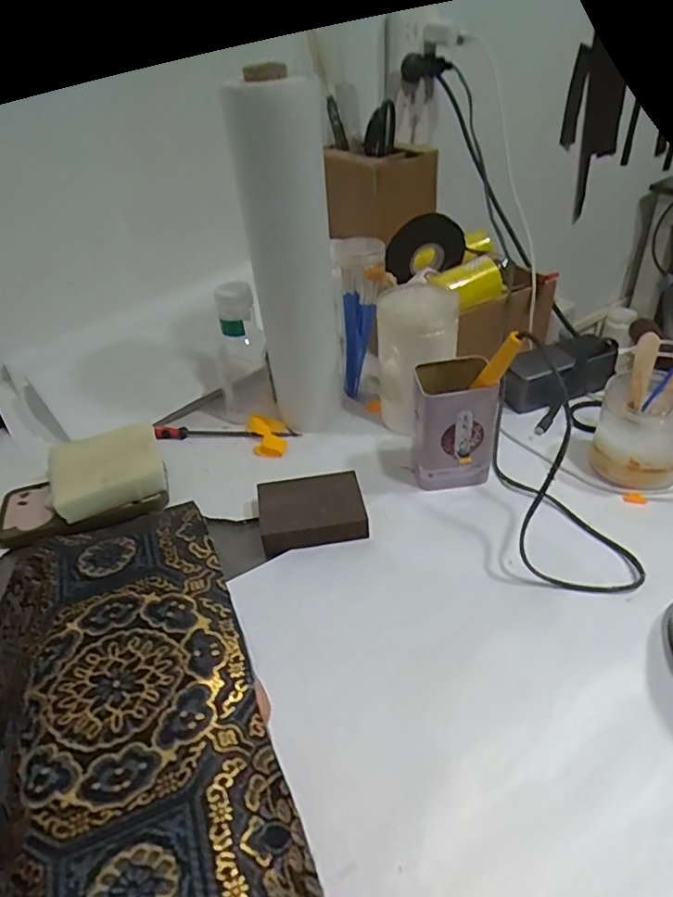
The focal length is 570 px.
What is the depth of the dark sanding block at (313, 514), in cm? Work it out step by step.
Opposite edges: (259, 524), (364, 502)
True size ≈ 10.3 cm
Size in the image = √((364 − 259)² + (524 − 502)²) = 107 px
Distance from the camera = focal length × true size ÷ size in the image = 570 × 10.3 ÷ 107 = 54.9 cm
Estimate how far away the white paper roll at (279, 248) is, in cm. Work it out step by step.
Opposite edges: (265, 65), (324, 428)
True size ≈ 39.0 cm
Size in the image = √((324 − 265)² + (428 − 65)²) = 368 px
Distance from the camera = focal length × true size ÷ size in the image = 570 × 39.0 ÷ 368 = 60.4 cm
